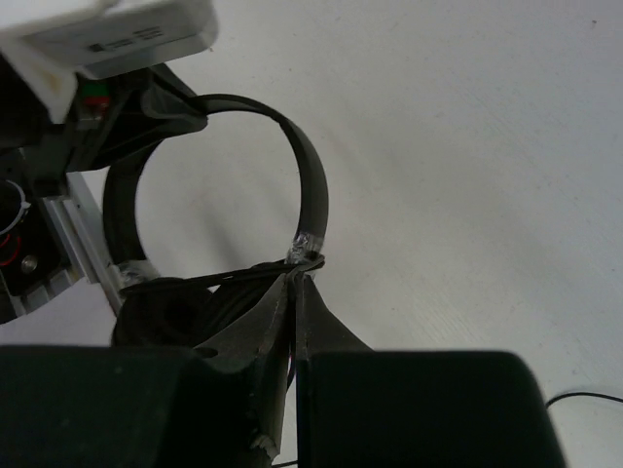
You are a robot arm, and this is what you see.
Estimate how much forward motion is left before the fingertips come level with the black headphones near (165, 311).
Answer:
roughly 2.7 centimetres
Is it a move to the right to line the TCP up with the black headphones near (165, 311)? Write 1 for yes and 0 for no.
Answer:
0
